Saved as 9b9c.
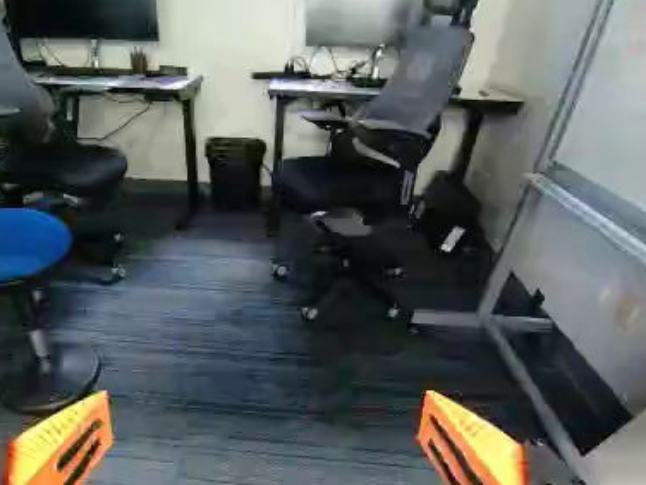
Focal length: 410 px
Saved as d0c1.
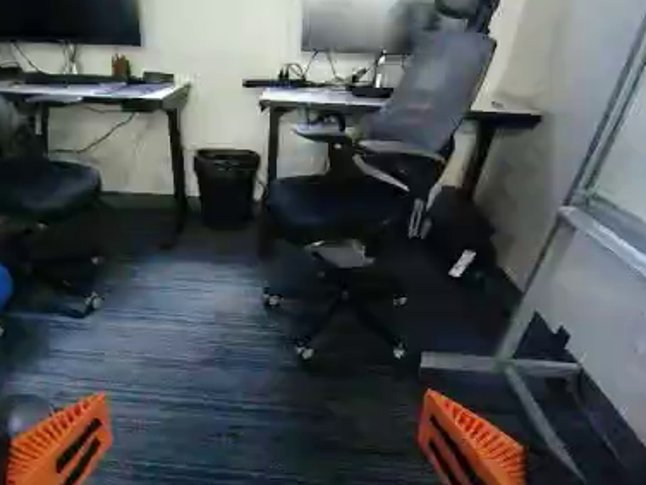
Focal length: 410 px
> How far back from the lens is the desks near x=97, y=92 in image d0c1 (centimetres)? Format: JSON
{"value_cm": 189}
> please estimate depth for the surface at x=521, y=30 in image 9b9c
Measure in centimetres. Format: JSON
{"value_cm": 242}
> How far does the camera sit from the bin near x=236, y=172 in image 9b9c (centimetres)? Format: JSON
{"value_cm": 258}
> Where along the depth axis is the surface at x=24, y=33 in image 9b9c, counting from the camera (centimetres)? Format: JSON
{"value_cm": 220}
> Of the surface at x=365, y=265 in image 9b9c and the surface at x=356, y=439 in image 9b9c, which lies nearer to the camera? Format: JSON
{"value": "surface at x=356, y=439 in image 9b9c"}
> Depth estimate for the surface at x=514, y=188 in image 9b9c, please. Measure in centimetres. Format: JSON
{"value_cm": 226}
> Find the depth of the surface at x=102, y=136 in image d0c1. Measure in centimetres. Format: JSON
{"value_cm": 244}
